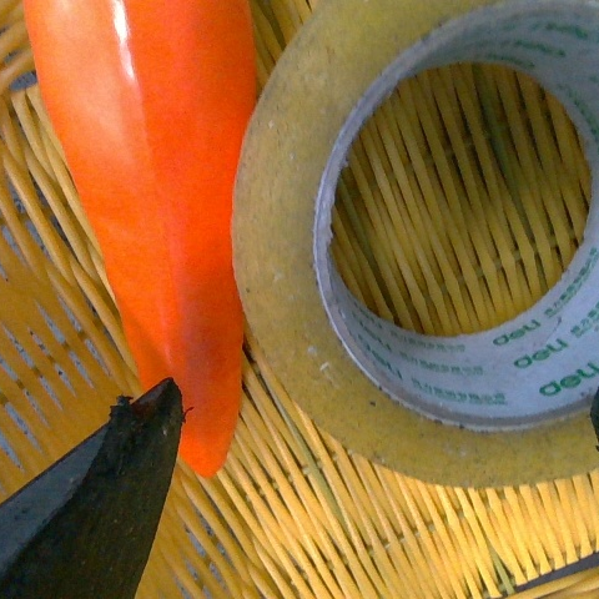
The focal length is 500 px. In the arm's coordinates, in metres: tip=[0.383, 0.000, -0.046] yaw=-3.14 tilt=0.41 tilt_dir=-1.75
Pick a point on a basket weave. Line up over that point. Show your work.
Basket weave: at (300, 518)
Spot straight below the gripper: (386, 397)
Gap right in the picture ~ -0.015 m
Gap up in the picture ~ -0.061 m
Picture right, in the arm's axes = (cos(yaw), sin(yaw)) = (cos(-3.14), sin(-3.14)) = (-1.000, -0.002)
Picture up, in the arm's axes = (-sin(yaw), cos(yaw)) = (0.002, -1.000)
Move = gap right * picture right + gap up * picture up = -0.015 * (-1.000, -0.002) + (-0.061) * (0.002, -1.000) = (0.015, 0.061) m
Goal = tip + move = (0.383, 0.000) + (0.015, 0.061) = (0.398, 0.061) m
Distance to move = sqrt(0.015**2 + 0.061**2) = 0.063 m
Lined up before moving (within 0.02 m)? 0.063 >= 0.02, so no
